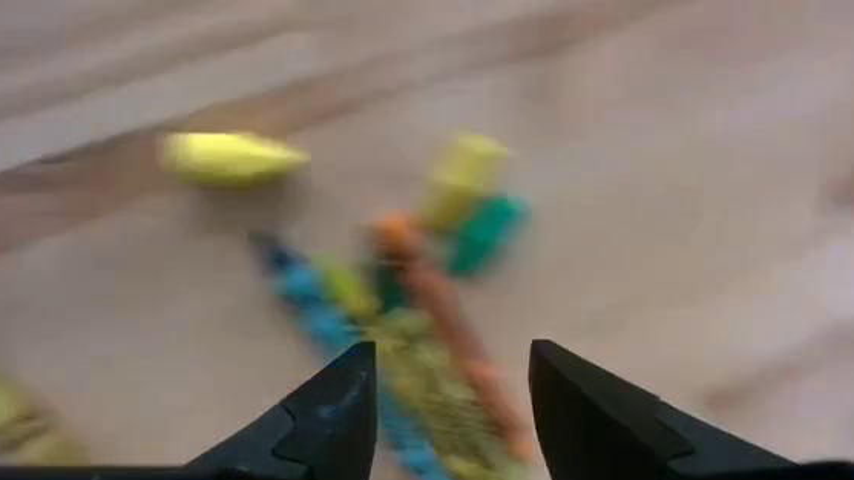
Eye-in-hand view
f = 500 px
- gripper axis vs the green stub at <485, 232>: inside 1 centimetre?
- Nope
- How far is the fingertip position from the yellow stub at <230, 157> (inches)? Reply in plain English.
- Distance from the claw tips to the yellow stub at <230, 157> is estimated at 2.7 inches.
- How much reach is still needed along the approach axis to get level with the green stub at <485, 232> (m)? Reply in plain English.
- Counting only the direction the gripper points, the green stub at <485, 232> is ahead of the jaw tips by 0.030 metres.
